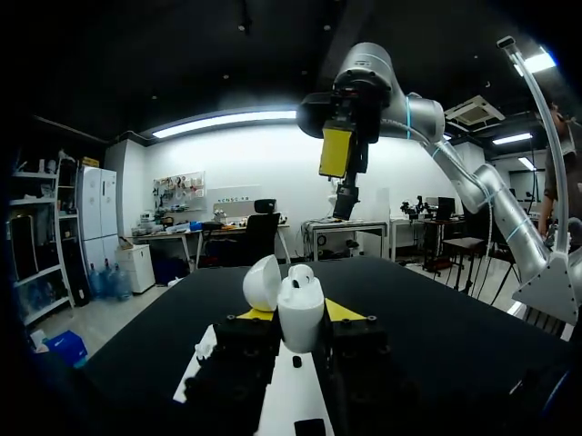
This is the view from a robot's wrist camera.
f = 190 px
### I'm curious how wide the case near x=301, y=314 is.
roughly 1 inch

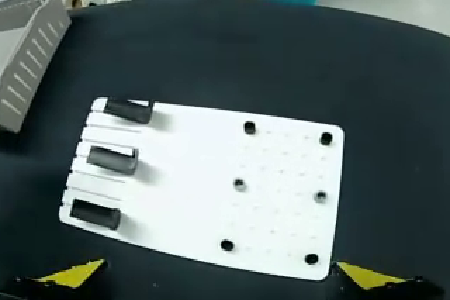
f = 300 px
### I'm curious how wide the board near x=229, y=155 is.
roughly 6 inches

